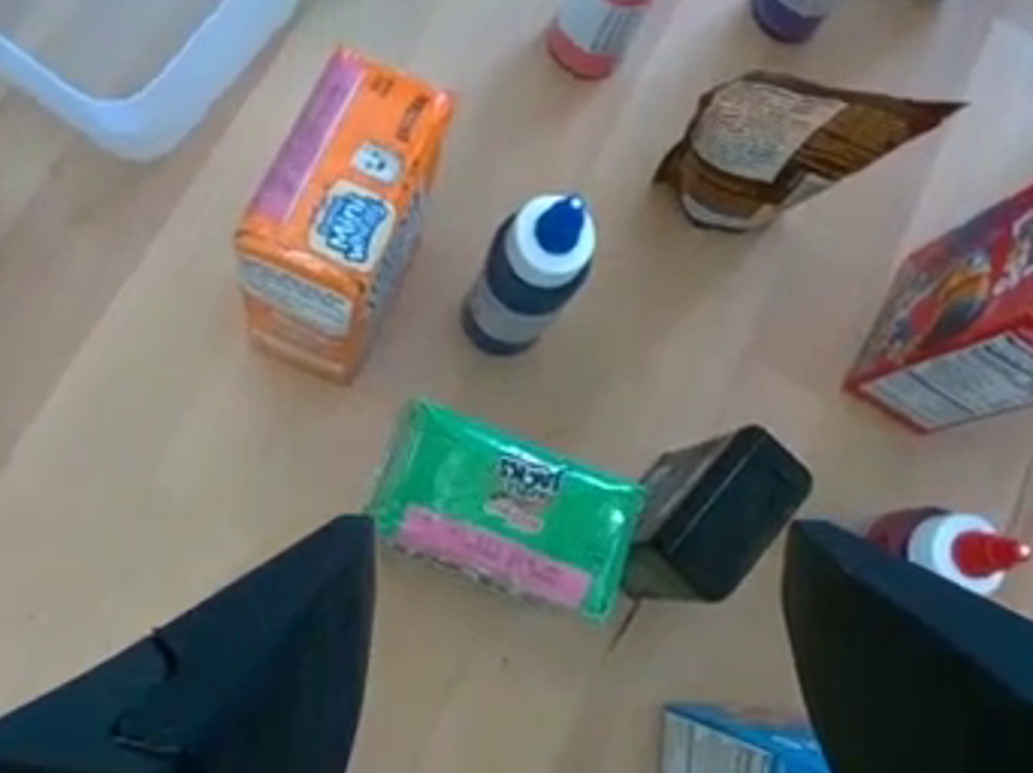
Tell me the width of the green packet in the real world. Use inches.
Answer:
1.5 inches
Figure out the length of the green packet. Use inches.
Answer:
2.8 inches
